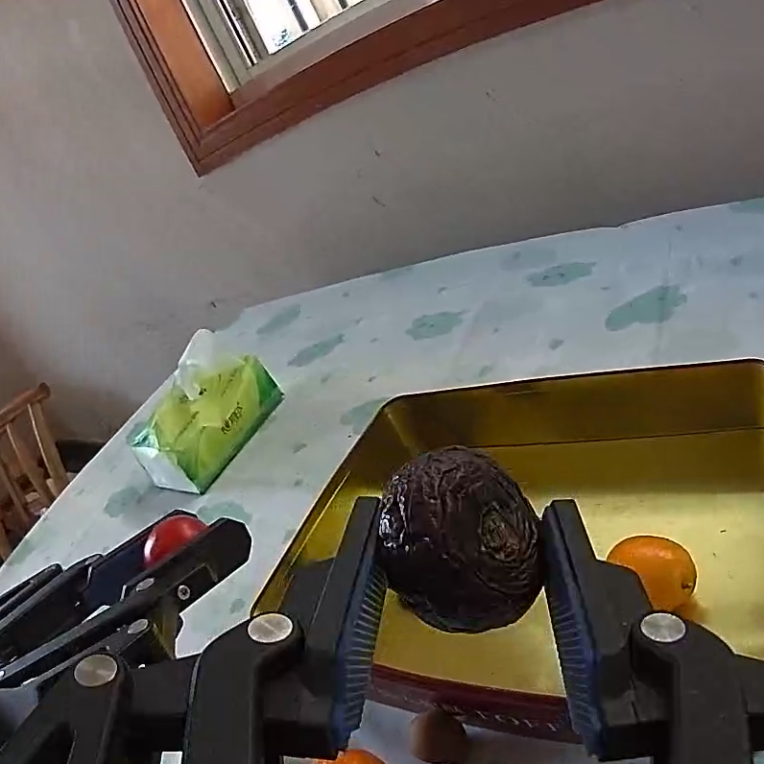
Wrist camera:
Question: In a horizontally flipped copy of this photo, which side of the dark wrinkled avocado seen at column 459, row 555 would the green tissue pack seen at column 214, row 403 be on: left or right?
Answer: Right.

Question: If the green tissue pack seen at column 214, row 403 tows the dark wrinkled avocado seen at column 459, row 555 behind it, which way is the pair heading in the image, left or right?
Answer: Left.

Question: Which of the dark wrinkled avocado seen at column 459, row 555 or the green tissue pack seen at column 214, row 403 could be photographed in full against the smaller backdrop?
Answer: The dark wrinkled avocado.

